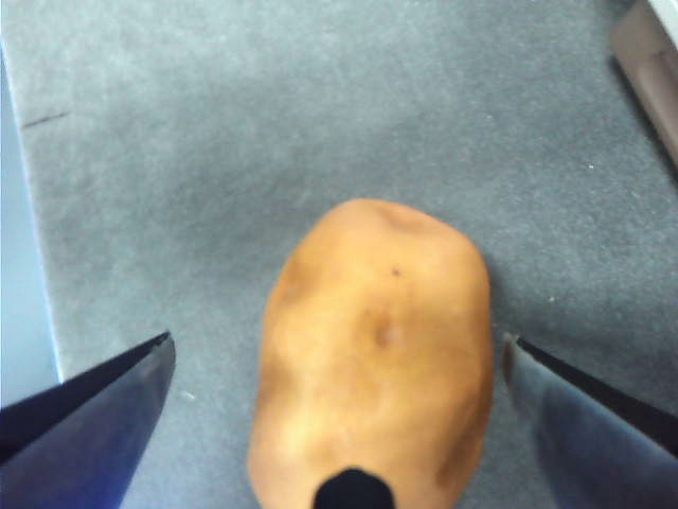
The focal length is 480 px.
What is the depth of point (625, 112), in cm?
16.7
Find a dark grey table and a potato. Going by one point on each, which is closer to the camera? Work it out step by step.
Dark grey table: at (266, 127), depth: about 17.7 cm
Potato: at (376, 351), depth: about 10.2 cm
Compare the depths: 10.2 < 17.7
Answer: potato
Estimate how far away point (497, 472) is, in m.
0.145
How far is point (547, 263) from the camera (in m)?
0.158
